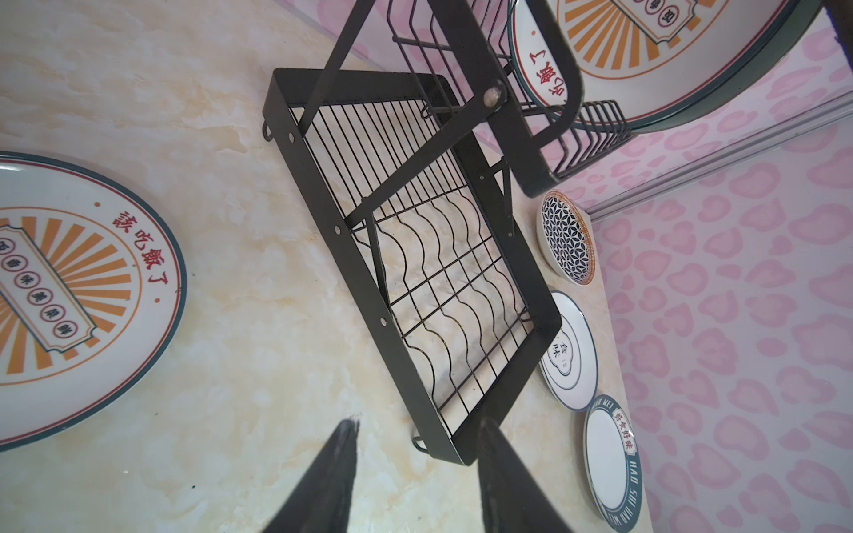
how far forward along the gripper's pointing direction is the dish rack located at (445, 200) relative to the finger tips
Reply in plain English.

40.7 cm ahead.

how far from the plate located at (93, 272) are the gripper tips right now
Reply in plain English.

About 27.2 cm from the plate located at (93, 272).

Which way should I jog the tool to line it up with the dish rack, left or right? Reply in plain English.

From what I can see, right.

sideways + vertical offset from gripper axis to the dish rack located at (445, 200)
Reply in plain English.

The gripper should go 4.7 cm to the right and 4.0 cm down.

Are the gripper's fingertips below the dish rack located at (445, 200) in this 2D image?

Yes.

